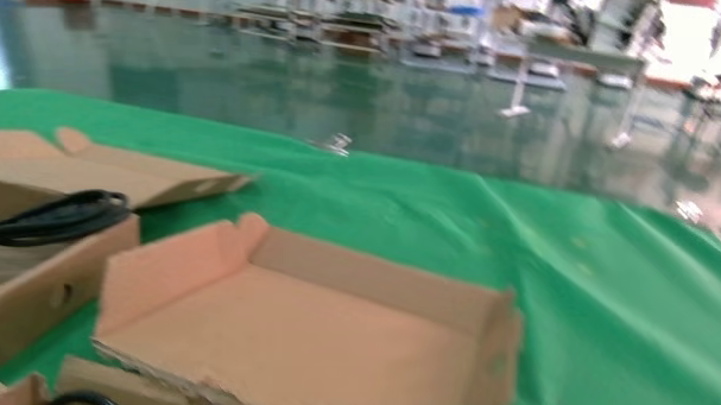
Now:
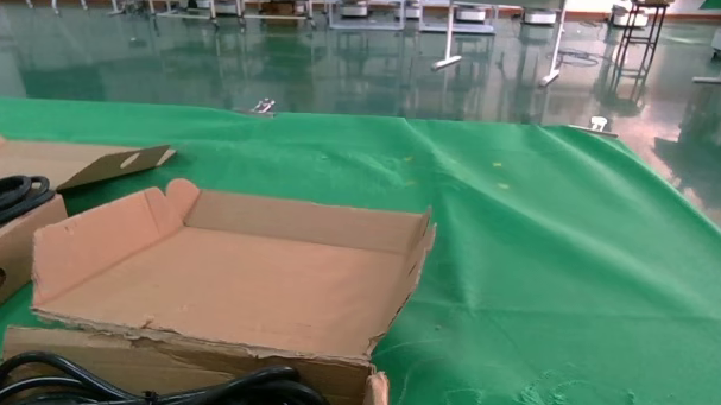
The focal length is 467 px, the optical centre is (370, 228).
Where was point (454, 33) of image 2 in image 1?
[524, 85]
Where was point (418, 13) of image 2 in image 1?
[490, 60]
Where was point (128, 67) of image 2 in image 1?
[205, 76]
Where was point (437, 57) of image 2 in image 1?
[503, 105]
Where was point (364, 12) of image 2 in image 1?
[436, 52]
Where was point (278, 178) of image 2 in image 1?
[348, 224]
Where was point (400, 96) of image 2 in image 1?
[460, 139]
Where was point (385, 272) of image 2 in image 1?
[457, 355]
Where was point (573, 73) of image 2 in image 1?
[642, 139]
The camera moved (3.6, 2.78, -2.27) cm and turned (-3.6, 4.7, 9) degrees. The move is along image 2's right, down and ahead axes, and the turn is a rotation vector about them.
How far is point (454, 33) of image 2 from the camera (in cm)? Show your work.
In image 1: (524, 85)
Lens distortion: small
With the camera's turn undone = (524, 85) rotated by (3.6, -4.7, -9) degrees = (459, 36)
Parallax in x = 459 − 454 = 5 px, too small to triangulate
Depth by eye ≈ 415.5 cm
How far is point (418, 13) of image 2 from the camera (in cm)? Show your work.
In image 1: (490, 60)
Lens distortion: small
With the camera's turn undone = (490, 60) rotated by (3.6, -4.7, -9) degrees = (422, 15)
Parallax in x = 422 − 418 = 4 px, too small to triangulate
Depth by eye ≈ 431.5 cm
